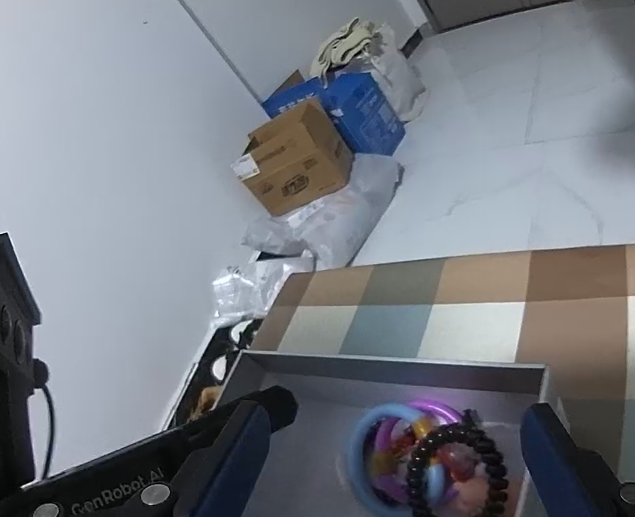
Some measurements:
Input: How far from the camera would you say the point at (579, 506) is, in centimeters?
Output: 5.8 centimeters
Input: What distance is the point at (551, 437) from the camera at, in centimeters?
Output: 7.9 centimeters
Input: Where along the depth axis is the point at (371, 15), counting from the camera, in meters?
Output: 1.812 meters
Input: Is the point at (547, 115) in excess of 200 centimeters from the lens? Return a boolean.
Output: false
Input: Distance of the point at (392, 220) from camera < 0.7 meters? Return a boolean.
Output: false
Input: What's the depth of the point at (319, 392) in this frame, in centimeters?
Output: 24.8 centimeters
